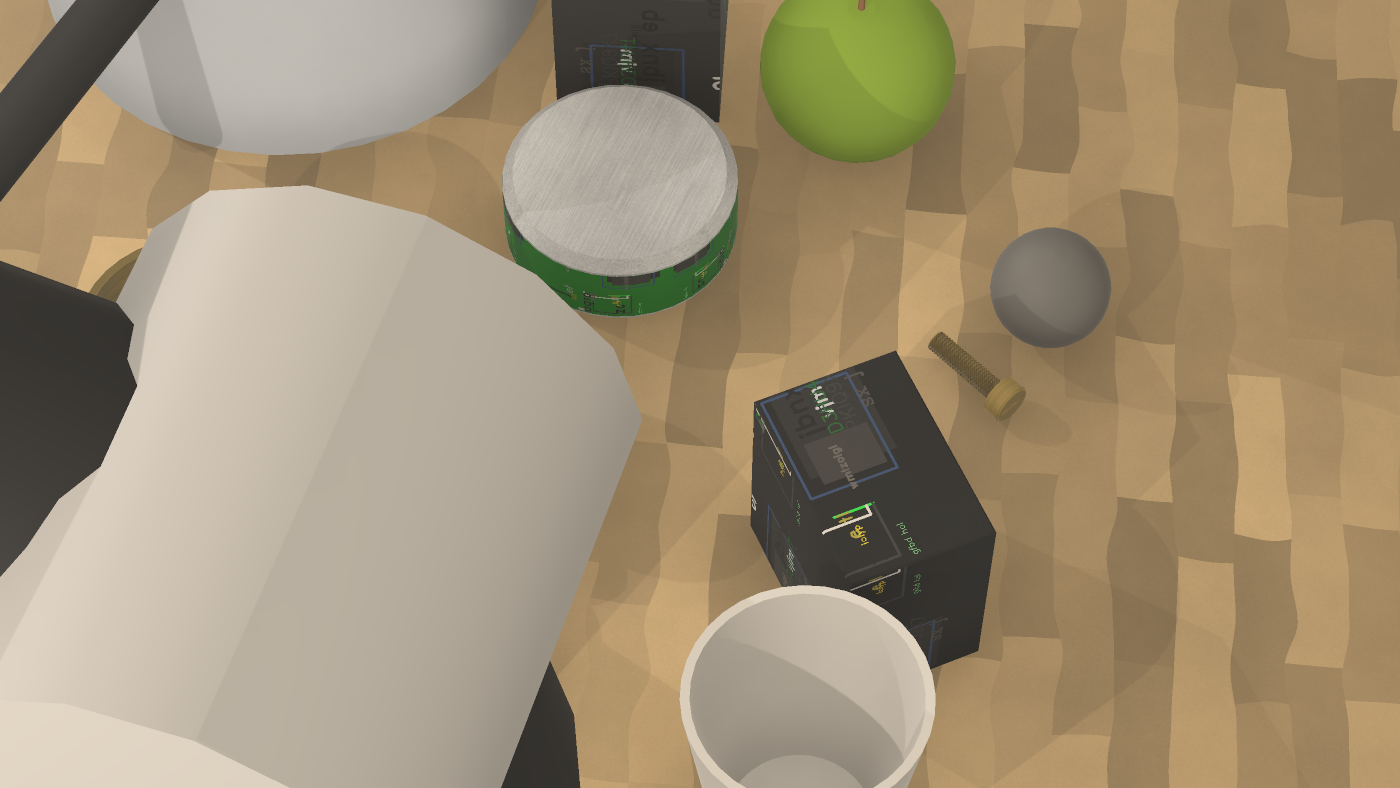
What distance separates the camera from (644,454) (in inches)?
46.04

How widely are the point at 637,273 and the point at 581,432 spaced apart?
25.63 inches

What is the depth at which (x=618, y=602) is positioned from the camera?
1137 mm

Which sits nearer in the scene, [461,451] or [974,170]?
[461,451]

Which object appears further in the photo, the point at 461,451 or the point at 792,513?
the point at 792,513

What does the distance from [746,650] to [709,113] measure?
27.0 cm

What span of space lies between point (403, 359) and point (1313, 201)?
0.776 meters

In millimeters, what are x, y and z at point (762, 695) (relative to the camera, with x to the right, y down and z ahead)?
(20, 97, 1070)

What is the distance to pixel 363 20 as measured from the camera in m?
1.181

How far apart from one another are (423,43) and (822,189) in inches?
6.16

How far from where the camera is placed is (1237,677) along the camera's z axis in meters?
1.122

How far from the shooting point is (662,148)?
47.17 inches

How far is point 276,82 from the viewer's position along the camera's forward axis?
3.941 ft

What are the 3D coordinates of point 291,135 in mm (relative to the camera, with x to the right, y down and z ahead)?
(-151, -96, 1230)

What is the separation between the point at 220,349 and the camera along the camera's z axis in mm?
505

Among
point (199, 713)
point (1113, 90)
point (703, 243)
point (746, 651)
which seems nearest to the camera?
point (199, 713)

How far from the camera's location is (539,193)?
1187 millimetres
